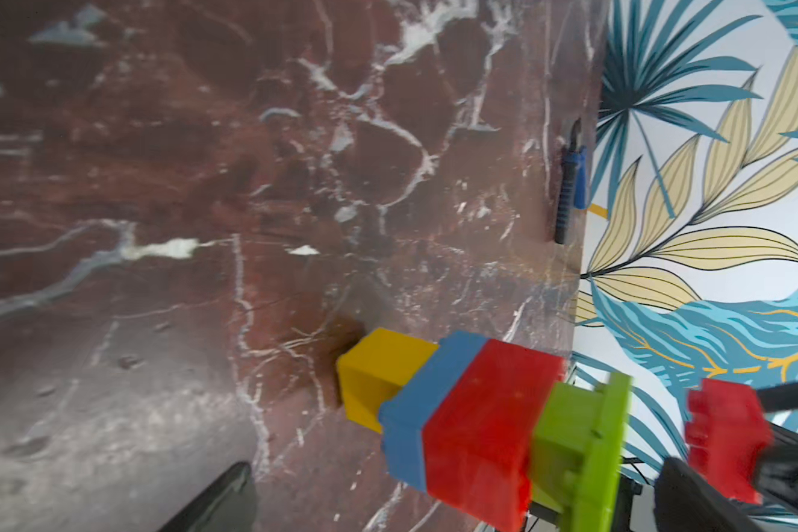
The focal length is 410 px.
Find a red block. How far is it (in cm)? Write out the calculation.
Position in the image: (479, 429)
Endpoints: (430, 418), (529, 444)
Size in the image = sqrt((529 - 430)^2 + (444 - 418)^2) = 102 px
Real size: about 3.8 cm
Distance = focal length * real size / size in the image = 410 * 3.8 / 102 = 15.3 cm
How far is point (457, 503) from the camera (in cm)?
15.4
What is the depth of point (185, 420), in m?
0.136
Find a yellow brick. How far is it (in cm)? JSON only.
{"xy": [382, 361], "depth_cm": 19.1}
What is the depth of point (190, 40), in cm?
12.3
